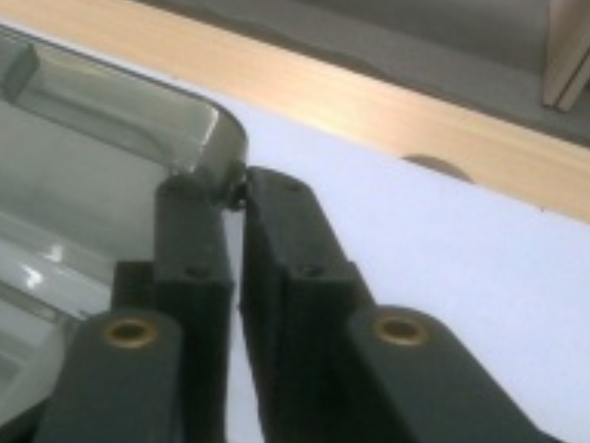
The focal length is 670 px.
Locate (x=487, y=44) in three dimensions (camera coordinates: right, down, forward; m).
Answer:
(0.493, -0.469, 1.857)

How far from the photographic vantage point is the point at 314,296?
0.078 m

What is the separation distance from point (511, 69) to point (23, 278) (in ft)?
5.725

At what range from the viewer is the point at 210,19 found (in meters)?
1.660

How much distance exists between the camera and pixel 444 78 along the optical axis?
1696 millimetres

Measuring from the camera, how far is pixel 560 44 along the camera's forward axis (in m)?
1.755

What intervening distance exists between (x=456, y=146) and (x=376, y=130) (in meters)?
0.047

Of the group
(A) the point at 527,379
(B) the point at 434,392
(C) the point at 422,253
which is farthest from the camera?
(C) the point at 422,253

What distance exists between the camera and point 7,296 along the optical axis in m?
0.209

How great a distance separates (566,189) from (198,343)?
373 millimetres

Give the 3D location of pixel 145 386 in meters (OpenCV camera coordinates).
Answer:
(-0.014, 0.015, 0.060)

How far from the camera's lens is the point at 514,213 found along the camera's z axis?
35.6 centimetres

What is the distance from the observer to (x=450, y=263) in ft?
1.058

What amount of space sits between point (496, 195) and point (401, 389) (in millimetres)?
312

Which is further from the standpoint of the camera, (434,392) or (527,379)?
(527,379)

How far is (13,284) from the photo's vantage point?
0.207 m

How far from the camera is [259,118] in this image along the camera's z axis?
14.27 inches

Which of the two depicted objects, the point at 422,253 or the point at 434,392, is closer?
the point at 434,392

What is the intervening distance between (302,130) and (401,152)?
7.0cm

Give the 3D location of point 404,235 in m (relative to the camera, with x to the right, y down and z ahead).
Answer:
(0.048, 0.006, 0.327)

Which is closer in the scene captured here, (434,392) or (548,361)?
(434,392)

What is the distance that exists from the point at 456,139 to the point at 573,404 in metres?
0.181

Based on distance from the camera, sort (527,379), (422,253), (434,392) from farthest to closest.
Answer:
1. (422,253)
2. (527,379)
3. (434,392)
